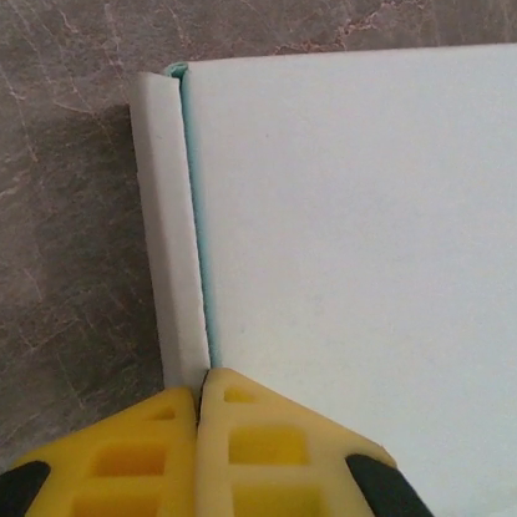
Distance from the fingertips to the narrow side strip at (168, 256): 34 mm.
